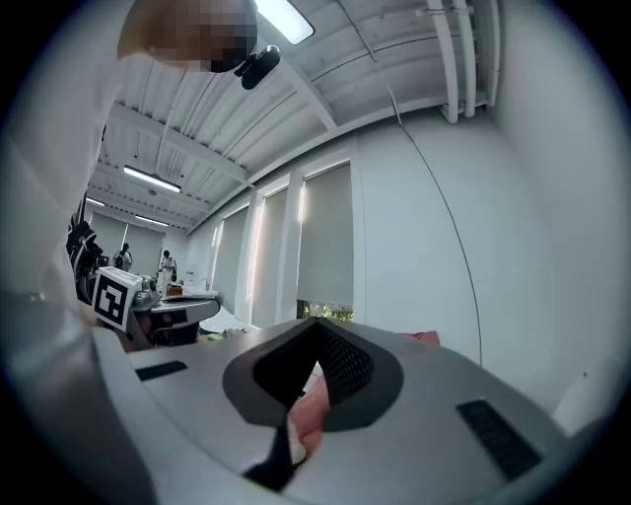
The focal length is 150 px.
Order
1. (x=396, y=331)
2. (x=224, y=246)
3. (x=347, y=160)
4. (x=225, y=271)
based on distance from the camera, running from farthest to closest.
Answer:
(x=224, y=246) > (x=225, y=271) > (x=347, y=160) > (x=396, y=331)

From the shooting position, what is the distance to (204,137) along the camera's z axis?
156.2 cm

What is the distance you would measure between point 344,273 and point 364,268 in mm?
323

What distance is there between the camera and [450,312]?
0.680 m

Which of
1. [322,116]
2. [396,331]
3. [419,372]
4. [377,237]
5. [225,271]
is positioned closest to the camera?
[419,372]

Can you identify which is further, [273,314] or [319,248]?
[273,314]

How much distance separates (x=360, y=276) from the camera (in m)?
1.074

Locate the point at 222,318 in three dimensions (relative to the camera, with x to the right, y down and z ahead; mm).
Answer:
(-1358, 1009, 1816)

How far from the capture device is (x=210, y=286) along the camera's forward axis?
10.349 ft

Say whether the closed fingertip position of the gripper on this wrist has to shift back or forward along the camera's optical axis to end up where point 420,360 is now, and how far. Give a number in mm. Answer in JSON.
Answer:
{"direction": "back", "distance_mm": 56}

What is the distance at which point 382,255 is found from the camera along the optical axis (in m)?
1.029

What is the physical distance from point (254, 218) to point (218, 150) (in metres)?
1.275

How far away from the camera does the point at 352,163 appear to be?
1.348 meters

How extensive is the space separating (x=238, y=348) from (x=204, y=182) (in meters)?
3.824

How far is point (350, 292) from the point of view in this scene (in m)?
1.291

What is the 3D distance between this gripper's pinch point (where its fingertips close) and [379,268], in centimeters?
102.4

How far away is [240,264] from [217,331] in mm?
1129

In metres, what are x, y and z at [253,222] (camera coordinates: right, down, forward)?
(-1.051, -0.427, 2.359)

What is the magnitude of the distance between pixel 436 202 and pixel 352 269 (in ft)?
2.847

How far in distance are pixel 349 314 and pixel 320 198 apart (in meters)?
1.333

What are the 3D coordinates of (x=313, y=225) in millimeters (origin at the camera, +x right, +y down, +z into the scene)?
(-45, -267, 1739)

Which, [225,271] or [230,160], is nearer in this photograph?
[230,160]

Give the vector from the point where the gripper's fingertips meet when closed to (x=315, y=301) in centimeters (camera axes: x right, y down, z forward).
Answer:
(-1.2, 50.3, 139.1)

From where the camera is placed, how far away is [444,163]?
2.782 feet

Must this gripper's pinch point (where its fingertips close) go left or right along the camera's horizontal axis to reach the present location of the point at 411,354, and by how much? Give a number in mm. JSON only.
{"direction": "right", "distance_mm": 52}

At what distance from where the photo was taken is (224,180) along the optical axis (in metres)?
2.592

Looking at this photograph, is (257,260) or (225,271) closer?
(257,260)
